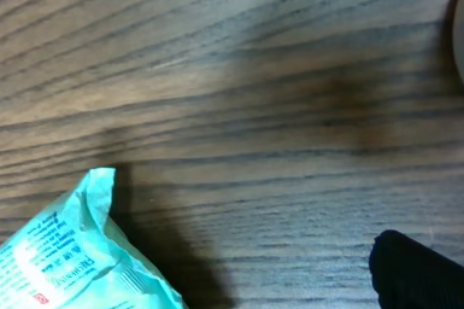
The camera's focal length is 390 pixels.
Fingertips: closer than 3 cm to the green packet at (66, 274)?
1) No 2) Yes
1
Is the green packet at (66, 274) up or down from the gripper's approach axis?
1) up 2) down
2
